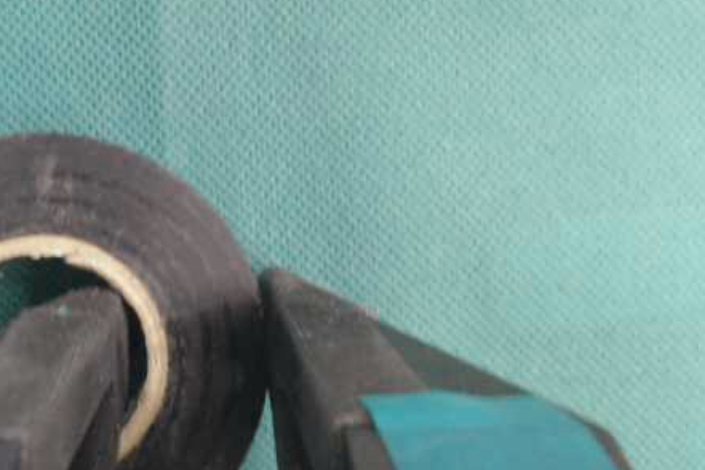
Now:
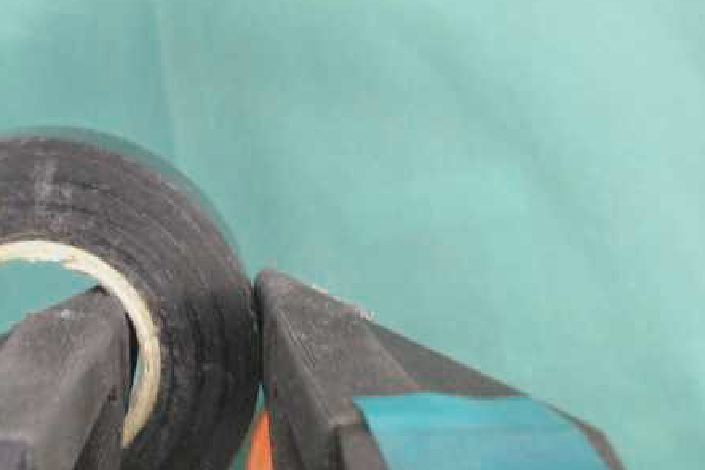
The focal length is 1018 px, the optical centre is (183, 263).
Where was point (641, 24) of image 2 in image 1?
out of view
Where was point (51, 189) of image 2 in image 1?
moved
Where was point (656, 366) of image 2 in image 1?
out of view
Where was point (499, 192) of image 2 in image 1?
out of view
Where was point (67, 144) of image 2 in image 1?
moved
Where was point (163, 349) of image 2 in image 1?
moved
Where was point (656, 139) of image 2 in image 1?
out of view
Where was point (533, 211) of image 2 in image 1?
out of view
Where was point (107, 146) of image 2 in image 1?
moved
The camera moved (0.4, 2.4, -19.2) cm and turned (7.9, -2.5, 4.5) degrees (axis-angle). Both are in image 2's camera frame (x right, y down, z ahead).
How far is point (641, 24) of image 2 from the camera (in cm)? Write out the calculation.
In image 1: out of view, so can't triangulate
Depth by eye ≈ 35.0 cm
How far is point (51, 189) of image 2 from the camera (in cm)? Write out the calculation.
In image 1: it moved, so can't triangulate
Depth by eye ≈ 14.7 cm
